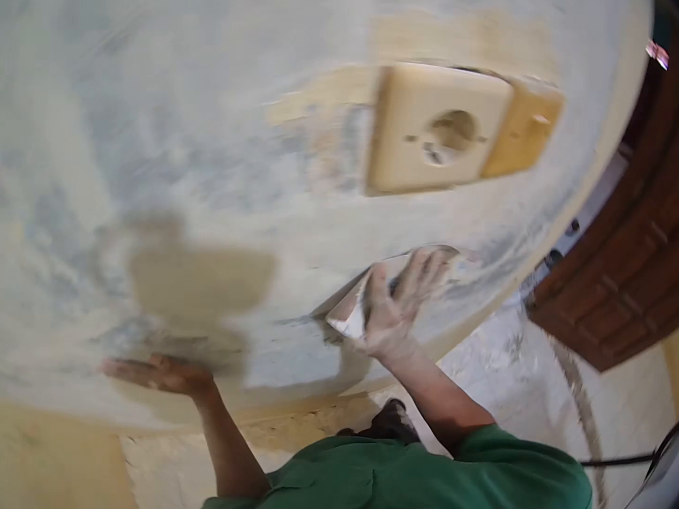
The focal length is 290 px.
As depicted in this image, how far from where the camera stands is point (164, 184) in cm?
12.3

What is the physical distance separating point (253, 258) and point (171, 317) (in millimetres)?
109

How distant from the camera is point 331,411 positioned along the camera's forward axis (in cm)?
131.7

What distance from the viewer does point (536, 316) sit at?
1550 millimetres

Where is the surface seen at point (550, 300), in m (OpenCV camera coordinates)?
(1.338, 0.275, 1.436)

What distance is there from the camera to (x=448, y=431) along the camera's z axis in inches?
13.53

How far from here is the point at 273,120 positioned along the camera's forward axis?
12.1cm

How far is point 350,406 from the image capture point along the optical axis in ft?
4.415

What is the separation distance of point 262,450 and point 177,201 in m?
1.523

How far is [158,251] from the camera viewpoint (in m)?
0.157

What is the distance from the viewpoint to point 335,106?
0.413 ft

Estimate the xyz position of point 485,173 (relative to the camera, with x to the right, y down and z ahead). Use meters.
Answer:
(0.105, -0.057, 0.180)

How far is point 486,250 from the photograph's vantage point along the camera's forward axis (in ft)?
1.098

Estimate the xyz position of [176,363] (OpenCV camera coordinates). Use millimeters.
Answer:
(-200, 138, 300)

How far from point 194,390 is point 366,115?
1.199ft

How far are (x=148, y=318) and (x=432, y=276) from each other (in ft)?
0.948

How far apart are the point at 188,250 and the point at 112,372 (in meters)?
0.285

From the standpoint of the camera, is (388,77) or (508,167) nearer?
(388,77)

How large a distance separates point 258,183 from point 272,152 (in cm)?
2.0

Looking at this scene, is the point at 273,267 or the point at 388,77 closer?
the point at 388,77
